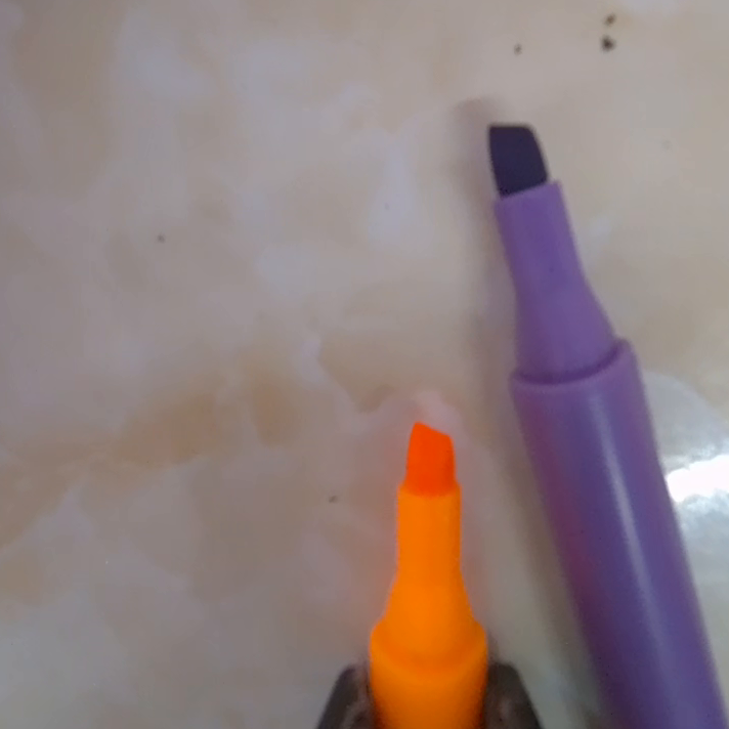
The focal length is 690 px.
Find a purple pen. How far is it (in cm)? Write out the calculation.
Position in the image: (575, 382)
Edge pixels: (557, 548), (676, 518)
Size in the image = sqrt((676 - 557)**2 + (548 - 518)**2) = 123 px
Real size ~ 1.3 cm
Distance from the camera = focal length * real size / size in the image = 690 * 1.3 / 123 = 7.3 cm
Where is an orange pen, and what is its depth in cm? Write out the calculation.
Position in the image: (425, 642)
Edge pixels: (369, 677), (485, 677)
Size in the image = 485 - 369 = 116 px
Real size ~ 1.3 cm
Distance from the camera = focal length * real size / size in the image = 690 * 1.3 / 116 = 7.7 cm
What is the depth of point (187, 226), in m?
0.079
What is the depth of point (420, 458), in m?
0.080
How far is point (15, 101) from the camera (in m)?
0.077
